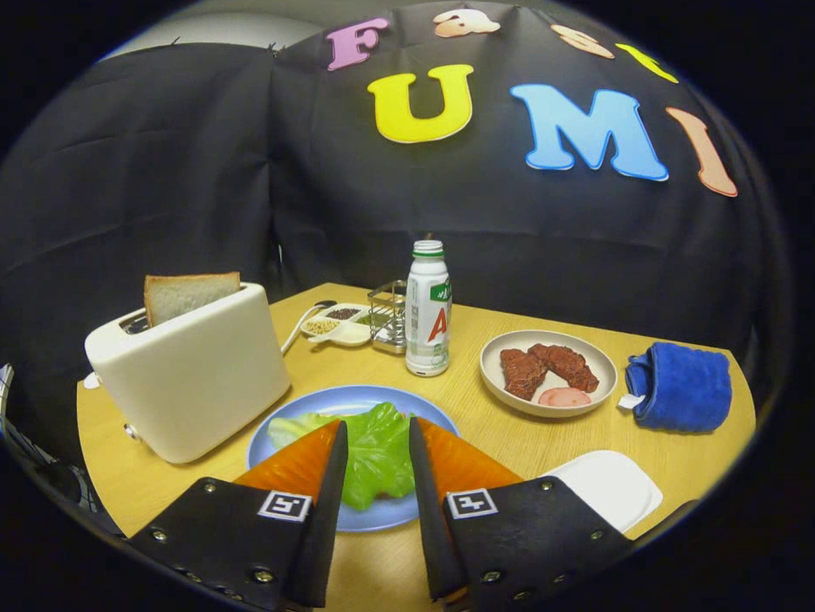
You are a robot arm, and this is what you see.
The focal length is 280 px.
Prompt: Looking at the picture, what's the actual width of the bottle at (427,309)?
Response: Around 5.9 centimetres.

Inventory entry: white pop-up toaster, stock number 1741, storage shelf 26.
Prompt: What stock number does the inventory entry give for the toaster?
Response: The toaster's stock number is 1741.

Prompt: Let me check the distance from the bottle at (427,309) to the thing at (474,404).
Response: Around 15.2 centimetres.

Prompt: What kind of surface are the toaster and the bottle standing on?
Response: A light wooden table

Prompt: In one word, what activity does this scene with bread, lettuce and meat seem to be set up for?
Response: Cooking

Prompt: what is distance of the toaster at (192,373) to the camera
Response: Around 22.2 centimetres.

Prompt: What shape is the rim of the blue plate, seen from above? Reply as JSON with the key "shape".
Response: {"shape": "round"}

